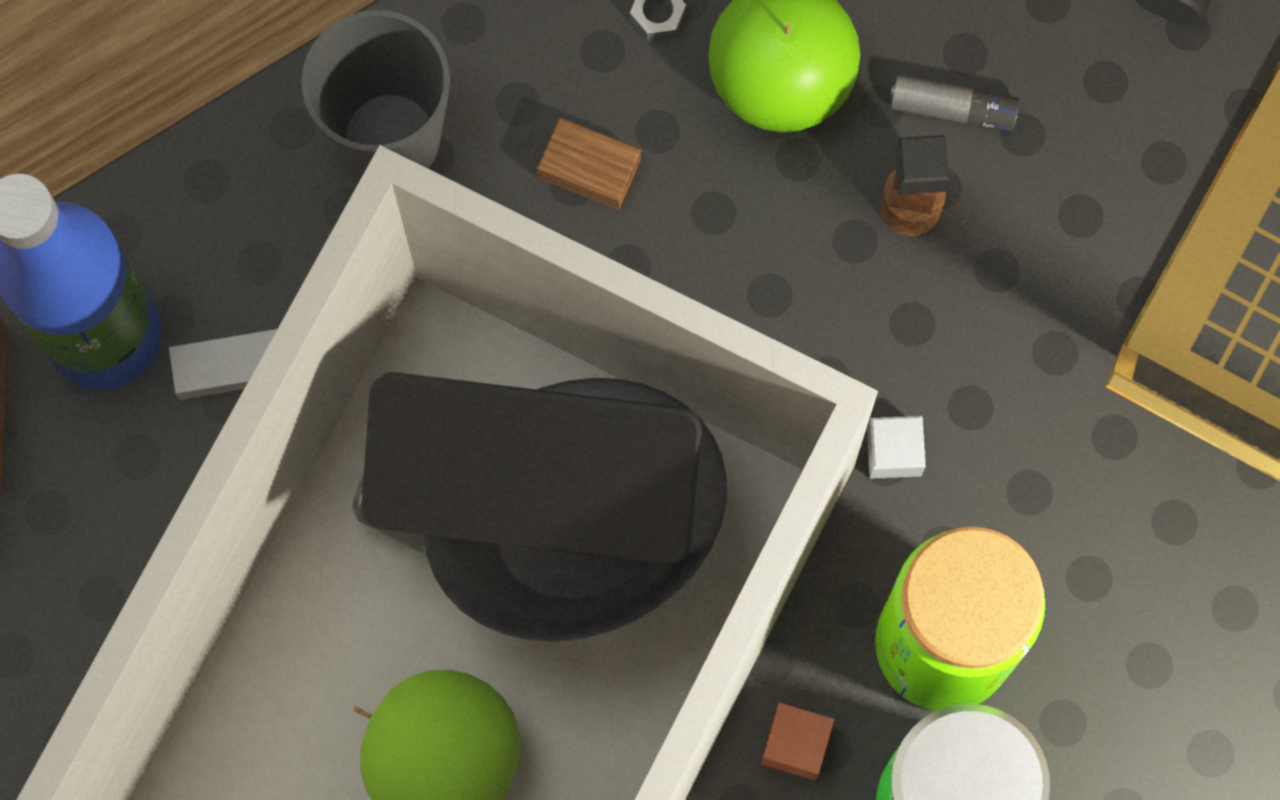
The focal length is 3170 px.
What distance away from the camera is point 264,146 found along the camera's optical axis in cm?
166.6

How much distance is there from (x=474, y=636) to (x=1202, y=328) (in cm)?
40.5

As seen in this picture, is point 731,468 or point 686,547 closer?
point 686,547

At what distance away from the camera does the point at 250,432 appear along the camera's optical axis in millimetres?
1457

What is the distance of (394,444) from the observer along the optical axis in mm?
1506

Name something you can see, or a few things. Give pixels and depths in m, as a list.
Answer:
- cup [378, 87]: 1.657 m
- cube [896, 447]: 1.602 m

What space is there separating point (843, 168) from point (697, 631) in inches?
10.13

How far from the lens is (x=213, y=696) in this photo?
1.597 meters

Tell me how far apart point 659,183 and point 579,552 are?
0.802 feet

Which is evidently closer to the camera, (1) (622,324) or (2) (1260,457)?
(2) (1260,457)

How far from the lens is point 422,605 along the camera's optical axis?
1.607 metres

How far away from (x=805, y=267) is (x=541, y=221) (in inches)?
5.50

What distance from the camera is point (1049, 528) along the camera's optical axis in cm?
161.9

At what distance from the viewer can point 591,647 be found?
1602 mm

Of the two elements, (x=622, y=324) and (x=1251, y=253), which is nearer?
(x=622, y=324)

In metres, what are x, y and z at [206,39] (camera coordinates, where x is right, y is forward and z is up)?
(-0.325, 2.378, 0.270)

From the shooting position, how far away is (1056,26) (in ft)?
5.512

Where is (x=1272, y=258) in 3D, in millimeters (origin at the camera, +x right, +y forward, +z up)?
(327, 1638, 73)
